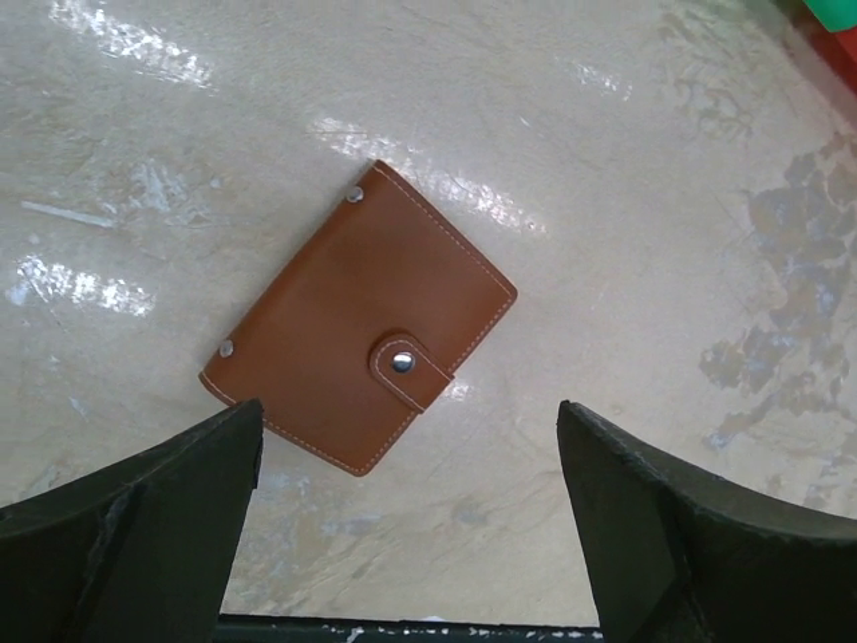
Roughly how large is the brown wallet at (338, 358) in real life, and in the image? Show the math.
Actual size ≈ 10.2 cm
Opposite edges: (277, 432), (450, 226)
Apparent size = sqrt((450 - 277)^2 + (432 - 226)^2) = 269 px
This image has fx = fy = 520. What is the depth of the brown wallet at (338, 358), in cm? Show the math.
Depth = focal length * actual size / apparent size = 520 * 10.2 / 269 = 19.7 cm
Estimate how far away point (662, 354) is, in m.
0.273
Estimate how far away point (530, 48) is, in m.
0.202
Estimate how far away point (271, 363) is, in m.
0.190
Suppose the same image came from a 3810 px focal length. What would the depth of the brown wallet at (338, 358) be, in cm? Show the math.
Depth = focal length * actual size / apparent size = 3810 * 10.2 / 269 = 144.5 cm
